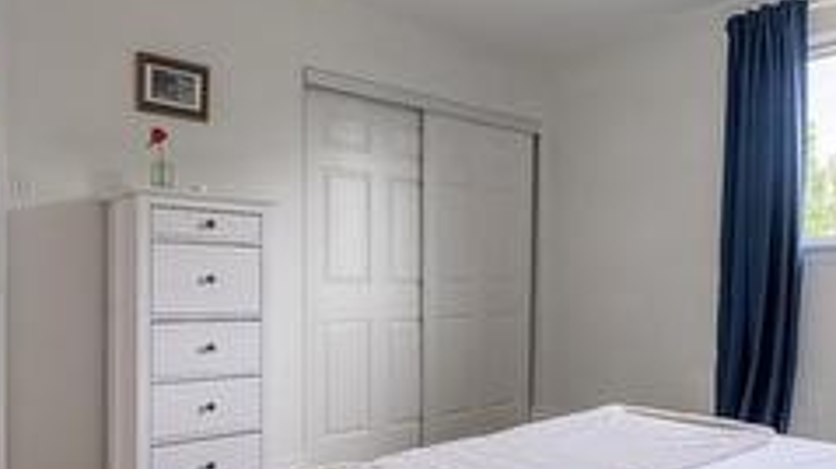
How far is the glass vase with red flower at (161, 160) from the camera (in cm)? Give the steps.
Edge pixels: (160, 126), (161, 188)
Actual span ≈ 25.1 cm
Apparent span = √((161 − 160)² + (188 − 126)²) = 62 px
Focal length ≈ 730 px
Depth = focal length × actual span / apparent span = 730 × 25.1 / 62 = 295.5 cm
